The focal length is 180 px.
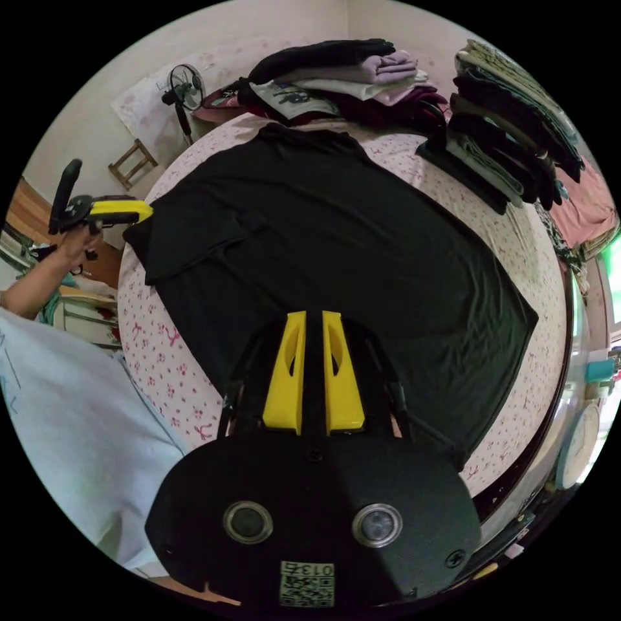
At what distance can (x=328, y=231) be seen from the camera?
22.4 centimetres

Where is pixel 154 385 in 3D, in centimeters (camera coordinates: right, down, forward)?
(-23.4, 10.4, 19.7)

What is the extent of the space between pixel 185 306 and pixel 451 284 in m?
0.367

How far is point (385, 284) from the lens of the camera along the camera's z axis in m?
0.207

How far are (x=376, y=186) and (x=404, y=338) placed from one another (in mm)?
244

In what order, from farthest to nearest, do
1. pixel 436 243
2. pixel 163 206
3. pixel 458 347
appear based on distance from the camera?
pixel 163 206 > pixel 436 243 > pixel 458 347

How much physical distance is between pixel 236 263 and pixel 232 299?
1.99 inches

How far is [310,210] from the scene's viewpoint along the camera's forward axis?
232mm

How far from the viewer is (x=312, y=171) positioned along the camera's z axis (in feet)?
0.839

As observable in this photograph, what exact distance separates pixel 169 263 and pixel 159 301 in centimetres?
6.0

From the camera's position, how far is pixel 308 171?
25.6 cm

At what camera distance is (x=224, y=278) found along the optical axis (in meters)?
0.220

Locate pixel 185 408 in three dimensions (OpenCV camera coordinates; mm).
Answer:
(-169, 124, 189)

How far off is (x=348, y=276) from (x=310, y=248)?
61 mm

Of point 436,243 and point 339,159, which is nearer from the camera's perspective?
point 436,243

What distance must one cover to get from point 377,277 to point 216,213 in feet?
0.869

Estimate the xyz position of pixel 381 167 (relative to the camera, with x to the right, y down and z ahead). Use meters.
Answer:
(0.126, -0.267, 0.248)

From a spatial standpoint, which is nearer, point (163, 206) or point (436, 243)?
point (436, 243)

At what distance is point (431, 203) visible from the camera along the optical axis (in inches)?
9.06

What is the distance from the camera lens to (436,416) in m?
0.169

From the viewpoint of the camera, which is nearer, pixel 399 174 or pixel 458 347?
pixel 458 347

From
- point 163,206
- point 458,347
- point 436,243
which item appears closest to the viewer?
point 458,347

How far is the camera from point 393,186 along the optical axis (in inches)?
9.58
